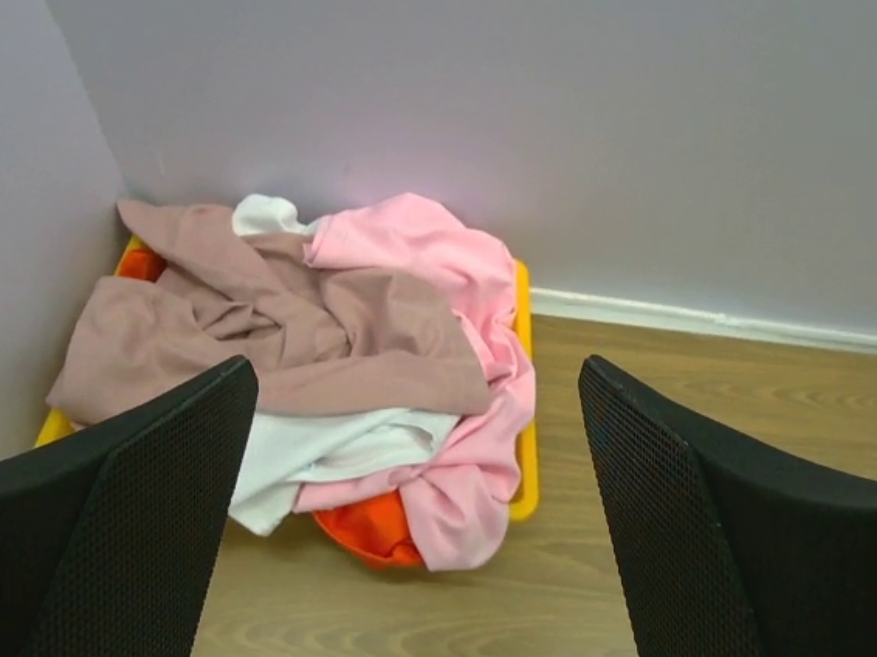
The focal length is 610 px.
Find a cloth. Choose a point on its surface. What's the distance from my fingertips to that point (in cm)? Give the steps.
Where the fingertips would meet: pixel (413, 369), depth ~ 14.9 cm
Cloth: pixel (367, 338), depth ~ 48.8 cm
Forward = object depth - fingertip depth = 48.8 - 14.9 = 33.9 cm
Right of the fingertips ~ -5.1 cm
Down from the fingertips ~ 1.8 cm
Distance = sqrt(forward**2 + right**2 + down**2) = sqrt(33.9**2 + (-5.1)**2 + 1.8**2) = 34.3 cm
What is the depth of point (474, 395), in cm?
45.3
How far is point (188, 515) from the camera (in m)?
0.11
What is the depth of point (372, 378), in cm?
44.8
